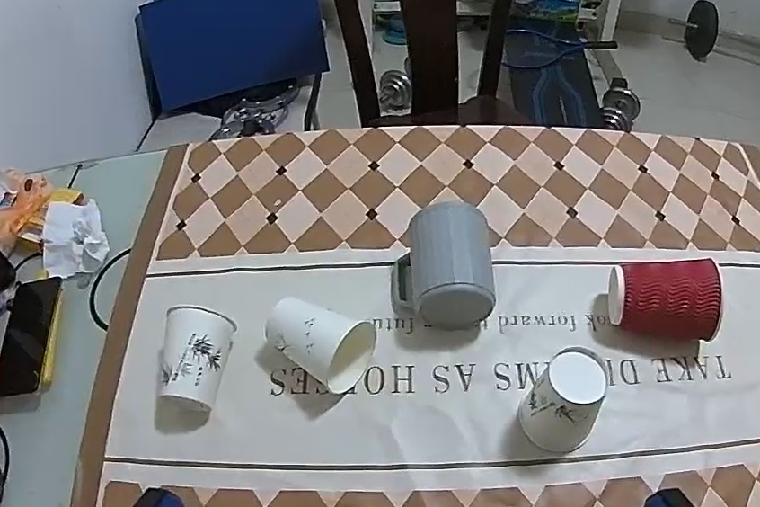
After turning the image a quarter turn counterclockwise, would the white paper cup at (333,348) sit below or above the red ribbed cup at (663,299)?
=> below
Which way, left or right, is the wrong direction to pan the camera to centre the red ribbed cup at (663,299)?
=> left
